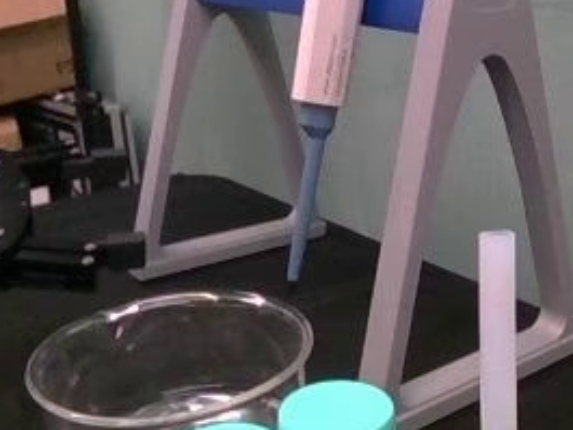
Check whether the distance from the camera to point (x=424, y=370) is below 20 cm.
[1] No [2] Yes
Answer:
1
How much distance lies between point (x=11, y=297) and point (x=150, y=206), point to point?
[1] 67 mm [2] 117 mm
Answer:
2
